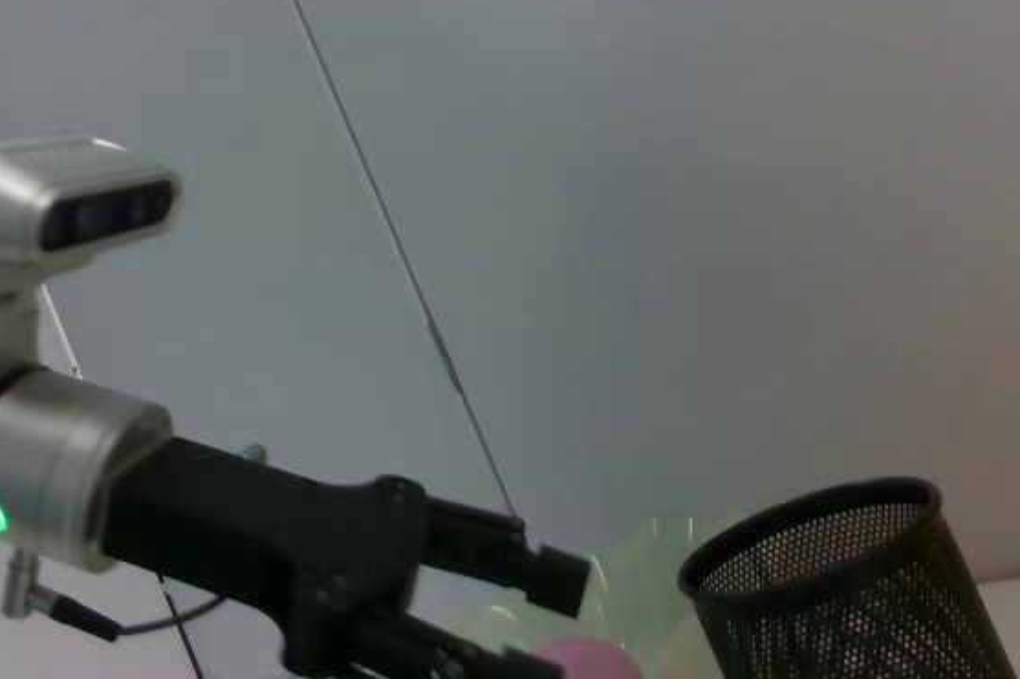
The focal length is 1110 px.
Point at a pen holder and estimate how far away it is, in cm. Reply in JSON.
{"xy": [837, 586], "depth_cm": 30.4}
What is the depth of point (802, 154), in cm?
51.7
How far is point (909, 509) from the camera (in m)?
0.358
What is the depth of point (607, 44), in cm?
56.6
